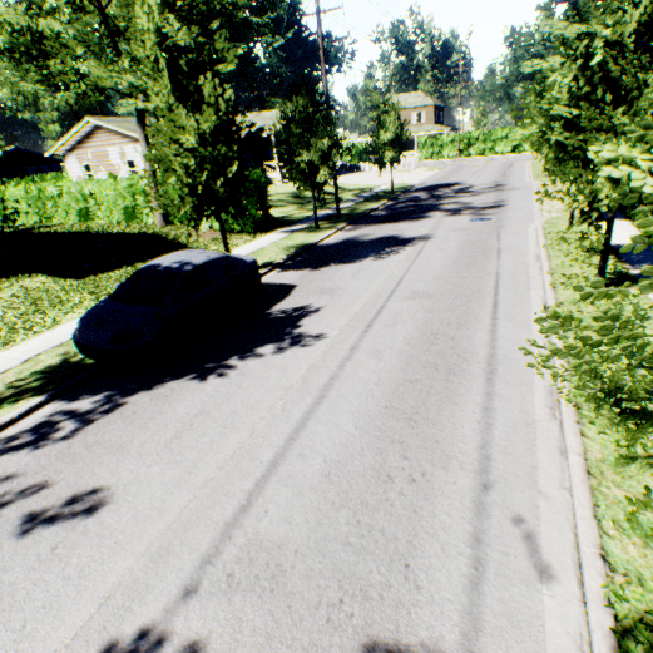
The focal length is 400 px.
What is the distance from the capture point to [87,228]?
22945 mm

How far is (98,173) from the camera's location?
36.0 meters

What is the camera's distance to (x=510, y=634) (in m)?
3.24

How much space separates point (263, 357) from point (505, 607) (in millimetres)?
6079

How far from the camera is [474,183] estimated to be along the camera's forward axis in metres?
31.0

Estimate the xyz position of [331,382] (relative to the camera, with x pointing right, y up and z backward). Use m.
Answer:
(0.11, -1.03, -7.23)

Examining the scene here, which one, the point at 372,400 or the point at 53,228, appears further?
the point at 53,228

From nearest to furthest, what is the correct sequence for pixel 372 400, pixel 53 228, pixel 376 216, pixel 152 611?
1. pixel 152 611
2. pixel 372 400
3. pixel 376 216
4. pixel 53 228

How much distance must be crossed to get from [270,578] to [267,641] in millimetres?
576

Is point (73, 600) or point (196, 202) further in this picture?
point (196, 202)

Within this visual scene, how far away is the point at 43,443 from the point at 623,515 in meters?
8.12

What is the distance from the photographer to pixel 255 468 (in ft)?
18.0

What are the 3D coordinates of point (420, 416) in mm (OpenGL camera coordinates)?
(1460, -1393, -6032)

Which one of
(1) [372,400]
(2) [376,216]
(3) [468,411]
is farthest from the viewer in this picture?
(2) [376,216]

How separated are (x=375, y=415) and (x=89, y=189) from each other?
24987 millimetres

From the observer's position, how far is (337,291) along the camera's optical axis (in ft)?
38.3

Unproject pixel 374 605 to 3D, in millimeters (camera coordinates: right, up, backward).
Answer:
(452, -2607, -3619)

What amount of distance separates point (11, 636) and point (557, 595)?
510 centimetres

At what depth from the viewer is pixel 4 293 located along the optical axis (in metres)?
14.3

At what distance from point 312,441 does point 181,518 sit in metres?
1.92

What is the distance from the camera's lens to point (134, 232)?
2136 cm

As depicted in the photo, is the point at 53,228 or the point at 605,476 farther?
the point at 53,228

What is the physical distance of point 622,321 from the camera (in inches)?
65.0
